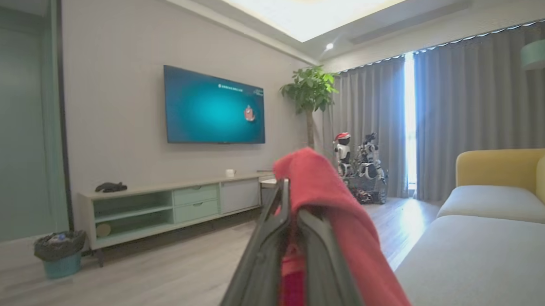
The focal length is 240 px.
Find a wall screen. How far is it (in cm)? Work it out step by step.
Location: (213, 106)
Edges: (214, 77), (214, 143)
Apparent span = 143 − 77 = 66 px
Real span ≈ 70.5 cm
Distance = focal length × real span / apparent span = 240 × 70.5 / 66 = 256.4 cm
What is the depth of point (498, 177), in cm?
216.1
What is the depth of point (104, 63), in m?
1.87
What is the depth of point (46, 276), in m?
1.47
